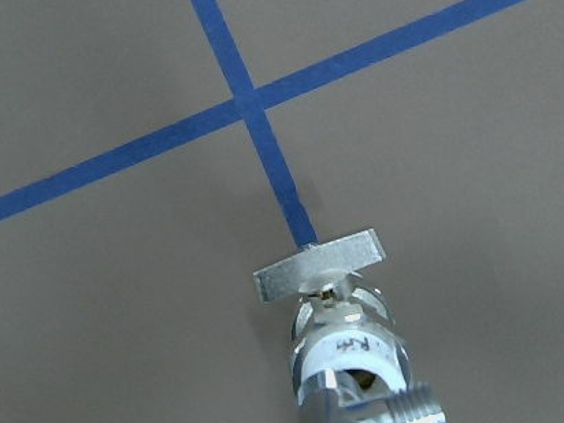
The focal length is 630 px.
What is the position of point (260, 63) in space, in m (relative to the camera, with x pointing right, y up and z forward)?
(-0.009, 0.064, 0.269)

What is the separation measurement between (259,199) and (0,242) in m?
0.120

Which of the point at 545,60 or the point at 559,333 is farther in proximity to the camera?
the point at 559,333

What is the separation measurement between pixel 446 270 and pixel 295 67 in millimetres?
112

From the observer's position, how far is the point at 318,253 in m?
0.235

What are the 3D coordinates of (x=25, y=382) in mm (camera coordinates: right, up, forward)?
(-120, -80, 303)

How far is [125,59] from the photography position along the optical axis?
0.891ft

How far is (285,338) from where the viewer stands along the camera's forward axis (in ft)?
0.961

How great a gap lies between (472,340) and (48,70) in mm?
224

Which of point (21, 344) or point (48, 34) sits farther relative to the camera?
point (21, 344)

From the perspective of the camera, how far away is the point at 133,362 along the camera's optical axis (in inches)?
11.76

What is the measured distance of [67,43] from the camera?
0.271m

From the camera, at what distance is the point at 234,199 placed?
0.282 meters

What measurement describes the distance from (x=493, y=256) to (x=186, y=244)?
0.448ft

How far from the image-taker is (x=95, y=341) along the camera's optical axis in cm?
29.8

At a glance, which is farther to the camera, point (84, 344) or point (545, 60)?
point (84, 344)

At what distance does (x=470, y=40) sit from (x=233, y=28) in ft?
0.332

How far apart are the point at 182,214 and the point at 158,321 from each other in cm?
5.1

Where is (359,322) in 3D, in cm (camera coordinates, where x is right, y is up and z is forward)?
(2.6, -3.7, 21.4)

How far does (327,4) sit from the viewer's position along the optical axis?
263 mm

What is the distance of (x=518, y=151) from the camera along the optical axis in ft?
0.891
